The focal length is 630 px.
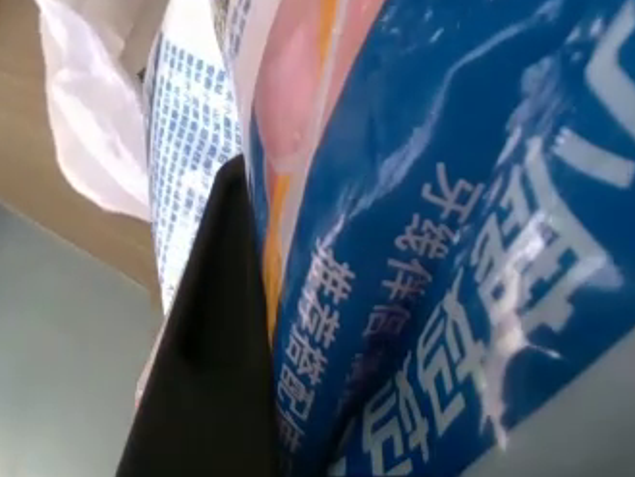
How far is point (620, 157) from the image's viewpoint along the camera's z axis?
47 mm

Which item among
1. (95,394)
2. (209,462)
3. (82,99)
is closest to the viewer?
(209,462)

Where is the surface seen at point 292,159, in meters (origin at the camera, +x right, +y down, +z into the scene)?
(-0.003, -0.009, 0.073)

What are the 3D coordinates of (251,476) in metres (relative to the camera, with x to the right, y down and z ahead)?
(-0.008, 0.027, 0.071)

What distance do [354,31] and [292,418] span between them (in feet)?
0.148

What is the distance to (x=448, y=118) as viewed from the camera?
0.055 metres

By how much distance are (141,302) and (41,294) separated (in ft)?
1.293

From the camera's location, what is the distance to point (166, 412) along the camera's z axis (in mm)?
76

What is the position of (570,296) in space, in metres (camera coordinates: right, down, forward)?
(0.019, 0.004, 0.051)

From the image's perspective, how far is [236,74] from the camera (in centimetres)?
9.0

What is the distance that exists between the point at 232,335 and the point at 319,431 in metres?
0.017

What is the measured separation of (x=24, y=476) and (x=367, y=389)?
1834 millimetres

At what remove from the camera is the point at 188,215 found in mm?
131

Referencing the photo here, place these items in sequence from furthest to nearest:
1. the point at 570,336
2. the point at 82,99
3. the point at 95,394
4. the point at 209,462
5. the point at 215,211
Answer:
the point at 95,394 → the point at 82,99 → the point at 215,211 → the point at 209,462 → the point at 570,336

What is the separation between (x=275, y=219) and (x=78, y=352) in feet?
5.513

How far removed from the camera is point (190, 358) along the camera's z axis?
81mm

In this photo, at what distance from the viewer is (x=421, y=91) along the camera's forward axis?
0.056 m

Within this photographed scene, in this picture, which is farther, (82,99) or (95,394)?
(95,394)

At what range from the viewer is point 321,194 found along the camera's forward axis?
6.8 centimetres

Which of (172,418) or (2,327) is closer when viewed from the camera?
(172,418)

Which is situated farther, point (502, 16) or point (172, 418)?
point (172, 418)

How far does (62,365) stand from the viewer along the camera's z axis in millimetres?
1626

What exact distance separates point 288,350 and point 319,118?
2.8 centimetres
